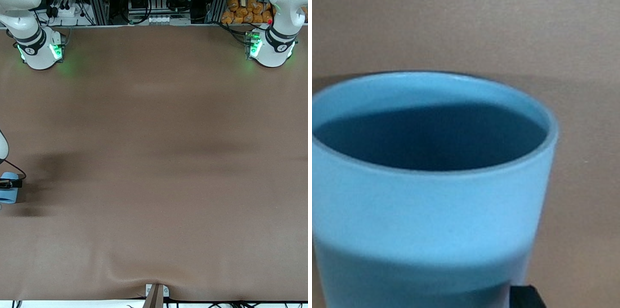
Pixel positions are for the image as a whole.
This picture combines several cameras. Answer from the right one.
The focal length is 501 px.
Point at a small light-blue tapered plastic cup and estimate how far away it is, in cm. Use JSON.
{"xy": [426, 235], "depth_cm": 13.3}
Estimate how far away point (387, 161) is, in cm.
19.4
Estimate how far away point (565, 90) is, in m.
0.188
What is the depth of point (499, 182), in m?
0.131
